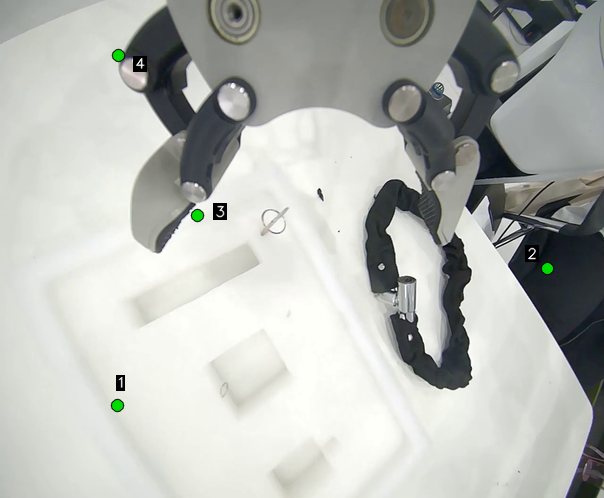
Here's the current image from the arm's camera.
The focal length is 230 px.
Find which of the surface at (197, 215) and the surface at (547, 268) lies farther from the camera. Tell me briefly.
The surface at (547, 268) is farther.
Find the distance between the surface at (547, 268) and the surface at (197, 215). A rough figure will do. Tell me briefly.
30 in or so.
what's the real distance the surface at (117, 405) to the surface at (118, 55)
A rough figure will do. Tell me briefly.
The distance is about 13 in.
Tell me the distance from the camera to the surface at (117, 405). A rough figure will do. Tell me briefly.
Its depth is about 5 in.
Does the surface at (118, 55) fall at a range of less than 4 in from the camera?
nope
